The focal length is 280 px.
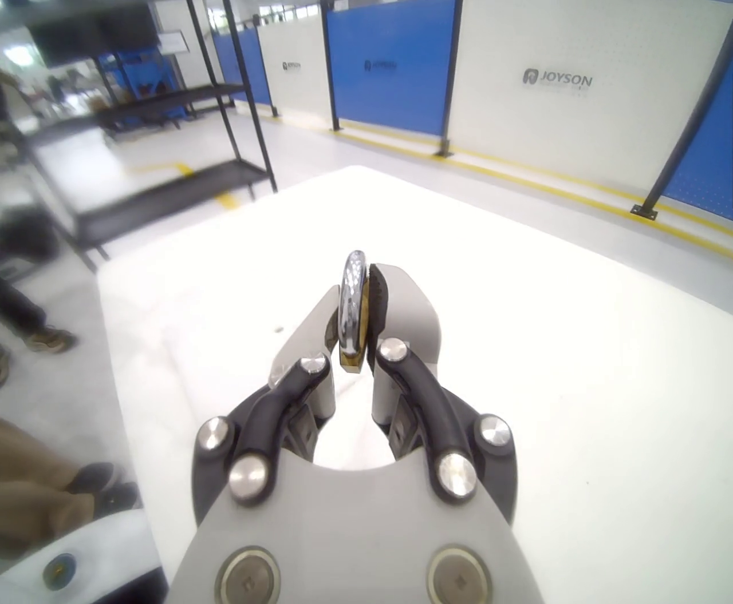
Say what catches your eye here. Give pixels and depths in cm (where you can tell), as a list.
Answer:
- padlock (351,325)
- black metal rack (172,182): 118.0 cm

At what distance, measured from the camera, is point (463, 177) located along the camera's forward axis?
2005 millimetres

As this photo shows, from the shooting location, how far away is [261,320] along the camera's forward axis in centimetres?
34.0

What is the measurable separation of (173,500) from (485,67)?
2.522 meters

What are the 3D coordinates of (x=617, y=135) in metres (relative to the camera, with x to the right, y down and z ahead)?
(1.456, -0.879, 1.471)

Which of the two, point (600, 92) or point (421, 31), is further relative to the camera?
point (421, 31)

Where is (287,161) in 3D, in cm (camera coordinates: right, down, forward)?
(-71.1, -121.1, 257.9)

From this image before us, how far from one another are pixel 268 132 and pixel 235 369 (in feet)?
12.428

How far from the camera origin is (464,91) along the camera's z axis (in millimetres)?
1994

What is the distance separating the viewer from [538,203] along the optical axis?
5.445 feet

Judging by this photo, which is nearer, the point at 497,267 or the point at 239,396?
the point at 239,396

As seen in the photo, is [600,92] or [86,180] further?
[86,180]

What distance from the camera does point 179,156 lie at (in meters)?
2.619

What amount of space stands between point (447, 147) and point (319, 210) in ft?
7.328

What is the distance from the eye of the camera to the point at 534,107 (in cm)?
171.5

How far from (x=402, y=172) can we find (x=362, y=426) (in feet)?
7.325

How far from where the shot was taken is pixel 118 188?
2188 mm

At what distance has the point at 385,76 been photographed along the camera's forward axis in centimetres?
243.8
